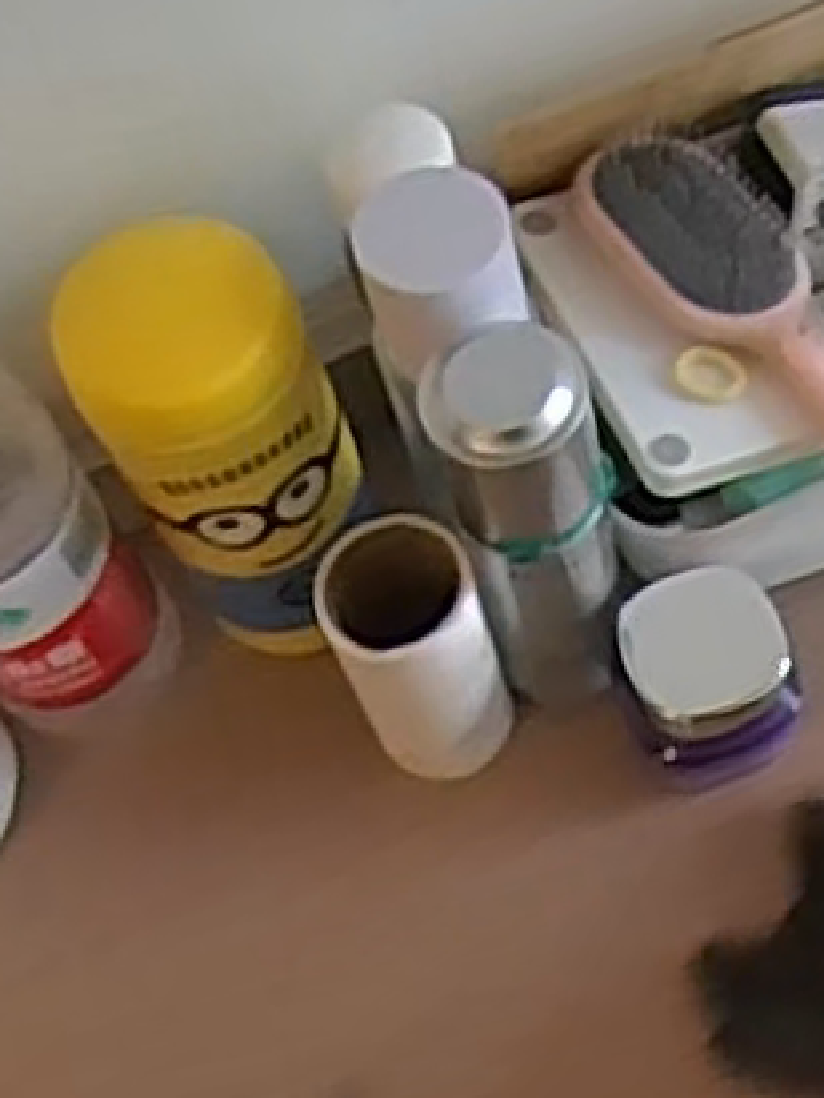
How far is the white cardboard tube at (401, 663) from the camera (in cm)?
55.6
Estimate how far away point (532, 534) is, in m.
0.513
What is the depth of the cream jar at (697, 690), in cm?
57.6
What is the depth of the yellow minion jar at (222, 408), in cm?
55.5
